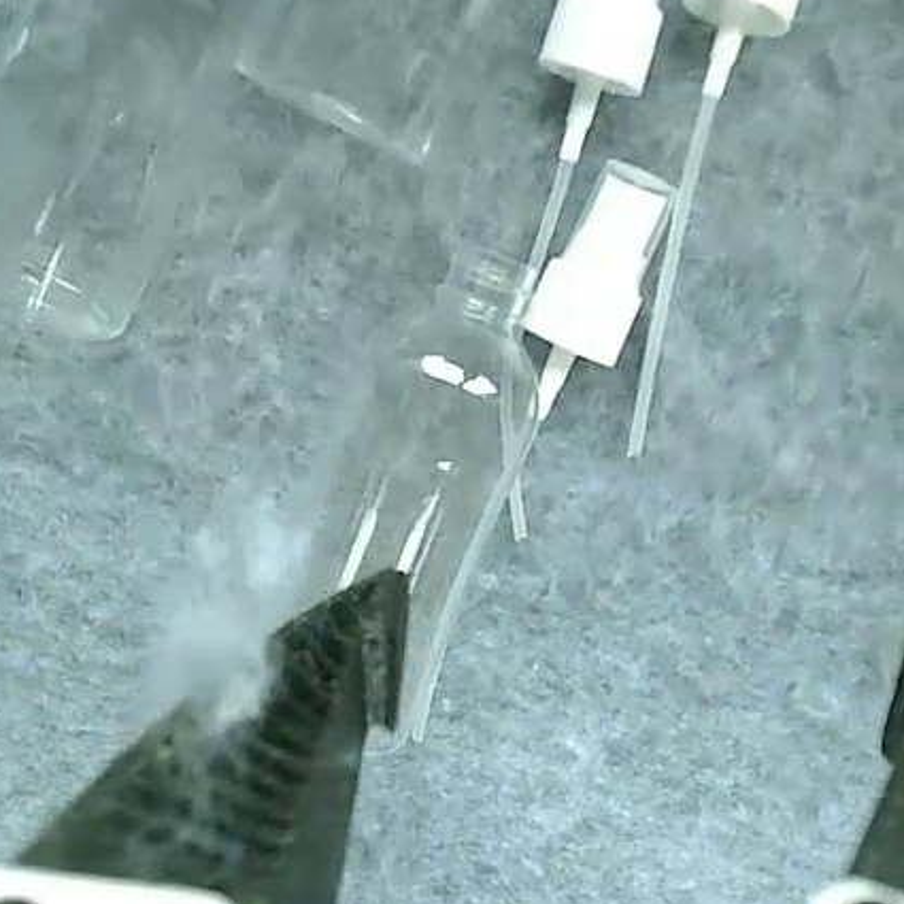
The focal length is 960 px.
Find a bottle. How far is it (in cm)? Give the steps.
Pixel: (428, 460)
Edge pixels: (332, 460), (493, 520)
Apparent size = sqrt((493 - 332)^2 + (520 - 460)^2) = 172 px
Physical size: about 4.2 cm
Distance = focal length * physical size / apparent size = 960 * 4.2 / 172 = 23.4 cm
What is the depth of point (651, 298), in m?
0.22
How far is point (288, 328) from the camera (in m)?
0.23
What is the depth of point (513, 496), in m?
0.23
